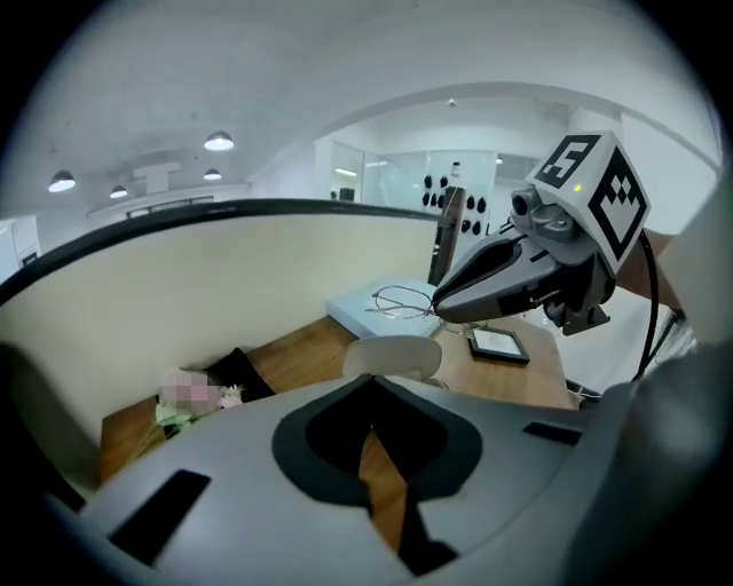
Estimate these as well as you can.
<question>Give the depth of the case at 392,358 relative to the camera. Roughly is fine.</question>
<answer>I'd say 27 cm.</answer>
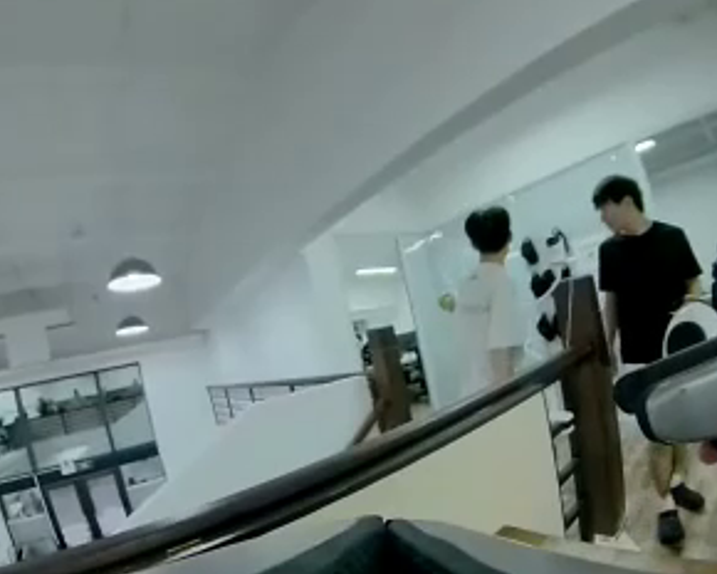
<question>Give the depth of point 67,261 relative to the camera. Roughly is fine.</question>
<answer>I'd say 484 cm.</answer>
